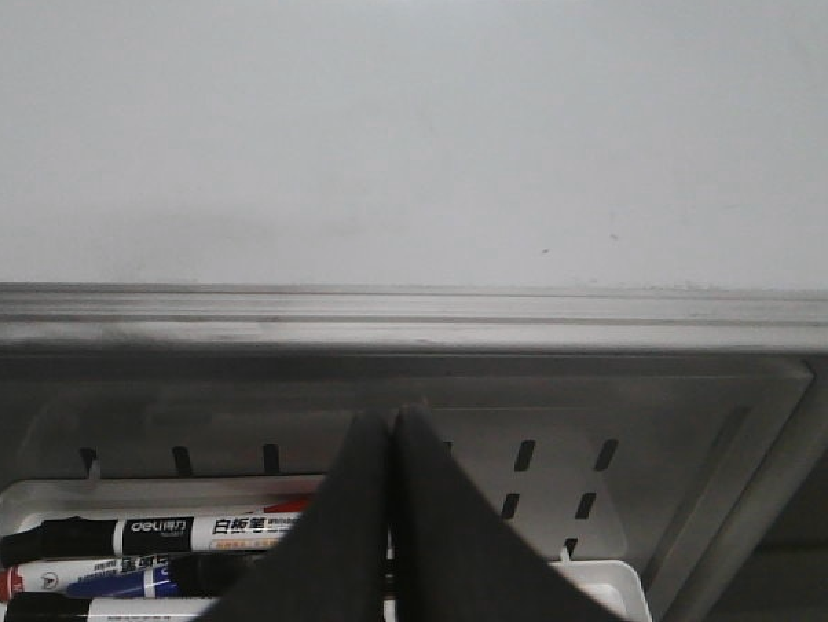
1. what's the side-to-side gap from the fingers to the perforated grey bracket at [553, 478]
(Unit: millimetres) Format: JSON Count right as positive.
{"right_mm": 80}
2. gripper axis vs the board at [388, 139]: inside 20 mm? Format: JSON
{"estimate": false}
3. How far does the hand need to go straight ahead to be even with the perforated grey bracket at [553, 478]? (Unit: millimetres) Format: JSON
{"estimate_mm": 174}
4. Is the separation between the marker tray at [30, 505] and the tool tip below 100 mm? Format: JSON
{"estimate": false}
